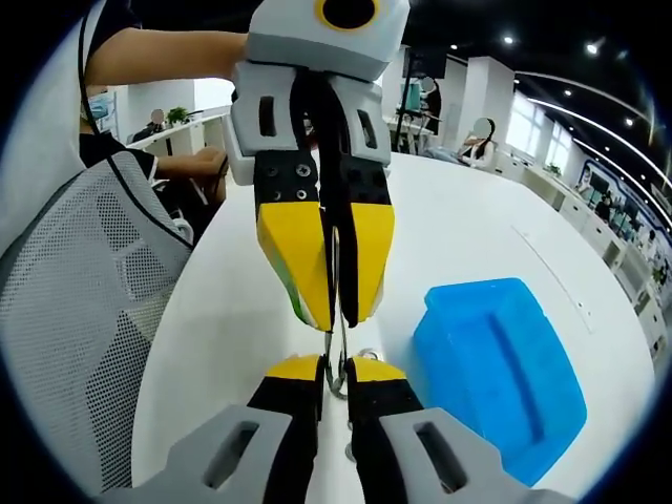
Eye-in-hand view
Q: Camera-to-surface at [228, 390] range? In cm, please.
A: Its depth is about 12.4 cm.
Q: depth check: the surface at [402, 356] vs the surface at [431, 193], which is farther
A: That would be the surface at [431, 193].
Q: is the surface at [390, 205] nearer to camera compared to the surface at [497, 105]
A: Yes
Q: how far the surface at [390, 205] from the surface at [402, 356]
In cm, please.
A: Around 12.7 cm.
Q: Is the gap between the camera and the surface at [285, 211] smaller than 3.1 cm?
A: No
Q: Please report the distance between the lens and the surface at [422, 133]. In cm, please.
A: About 198.6 cm.
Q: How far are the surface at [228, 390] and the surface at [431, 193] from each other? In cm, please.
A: It comes to 47.1 cm.
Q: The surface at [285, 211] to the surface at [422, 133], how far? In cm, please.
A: 248.7 cm
